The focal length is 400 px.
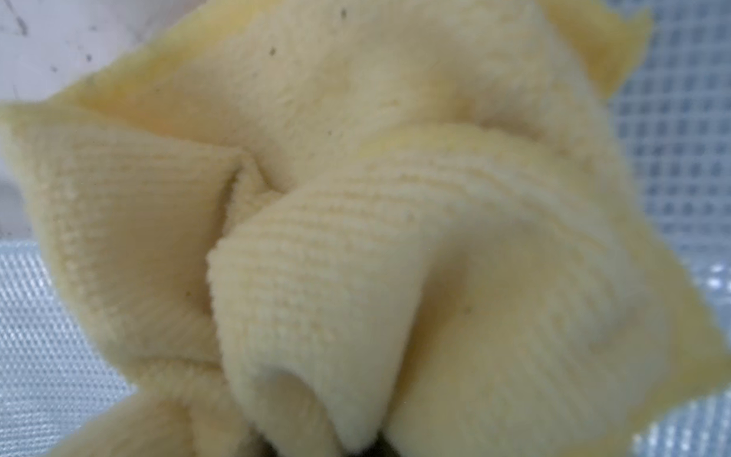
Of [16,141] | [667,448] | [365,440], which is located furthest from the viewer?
[667,448]

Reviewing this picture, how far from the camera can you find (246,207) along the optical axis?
0.237 feet

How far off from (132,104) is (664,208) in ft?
0.314

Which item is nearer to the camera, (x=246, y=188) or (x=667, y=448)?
(x=246, y=188)

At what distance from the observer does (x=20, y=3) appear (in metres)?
0.083

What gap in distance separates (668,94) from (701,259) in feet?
0.097

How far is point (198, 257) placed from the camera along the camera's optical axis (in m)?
0.073

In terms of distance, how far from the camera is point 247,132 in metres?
0.070

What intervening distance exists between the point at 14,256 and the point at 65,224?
0.307ft

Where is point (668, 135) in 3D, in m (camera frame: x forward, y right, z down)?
(0.071, 0.050, -0.015)

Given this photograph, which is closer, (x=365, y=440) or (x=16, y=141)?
(x=16, y=141)

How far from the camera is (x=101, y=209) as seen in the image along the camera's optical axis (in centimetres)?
5.9

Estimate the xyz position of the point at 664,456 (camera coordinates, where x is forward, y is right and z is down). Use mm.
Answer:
(101, 65, 46)

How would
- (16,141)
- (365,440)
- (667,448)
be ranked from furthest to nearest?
(667,448) > (365,440) > (16,141)

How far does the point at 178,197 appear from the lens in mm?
66

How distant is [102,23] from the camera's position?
0.082 meters

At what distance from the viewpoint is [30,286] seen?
0.402ft

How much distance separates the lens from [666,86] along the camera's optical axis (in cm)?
6.8

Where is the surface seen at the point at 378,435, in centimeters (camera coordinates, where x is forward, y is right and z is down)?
(7.7, 0.2, 3.5)

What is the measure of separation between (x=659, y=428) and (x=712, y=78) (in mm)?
70
